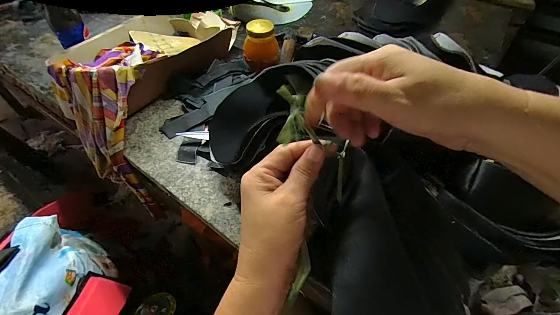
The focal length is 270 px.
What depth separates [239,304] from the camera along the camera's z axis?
7.75 inches

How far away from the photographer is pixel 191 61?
507mm

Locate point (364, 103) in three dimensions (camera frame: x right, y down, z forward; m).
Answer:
(0.054, -0.035, 0.174)

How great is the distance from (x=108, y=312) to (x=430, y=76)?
52.7 cm

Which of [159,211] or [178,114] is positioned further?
[159,211]

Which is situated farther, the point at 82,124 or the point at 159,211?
the point at 159,211

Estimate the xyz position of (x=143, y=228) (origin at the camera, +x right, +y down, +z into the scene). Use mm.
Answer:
(-575, 300, 1142)

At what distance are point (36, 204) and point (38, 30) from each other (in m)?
0.45

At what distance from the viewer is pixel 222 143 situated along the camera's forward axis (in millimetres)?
386

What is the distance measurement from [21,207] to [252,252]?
769 mm

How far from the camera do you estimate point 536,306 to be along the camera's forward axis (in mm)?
721

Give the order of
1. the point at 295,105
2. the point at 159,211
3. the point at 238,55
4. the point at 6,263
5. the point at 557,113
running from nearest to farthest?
the point at 557,113, the point at 295,105, the point at 6,263, the point at 159,211, the point at 238,55

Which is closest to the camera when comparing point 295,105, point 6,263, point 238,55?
point 295,105

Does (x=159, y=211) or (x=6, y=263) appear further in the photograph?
(x=159, y=211)

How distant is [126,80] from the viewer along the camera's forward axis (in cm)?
41.4

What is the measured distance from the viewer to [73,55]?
0.50 m

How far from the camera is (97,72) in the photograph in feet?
1.32

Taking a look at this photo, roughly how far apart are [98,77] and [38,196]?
49.8cm

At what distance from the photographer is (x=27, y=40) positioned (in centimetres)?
66.0

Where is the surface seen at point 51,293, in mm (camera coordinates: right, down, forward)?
(-326, 194, 386)

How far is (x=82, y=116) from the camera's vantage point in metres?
0.44

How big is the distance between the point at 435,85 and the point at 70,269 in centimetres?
53.6

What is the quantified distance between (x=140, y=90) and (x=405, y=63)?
0.41 metres
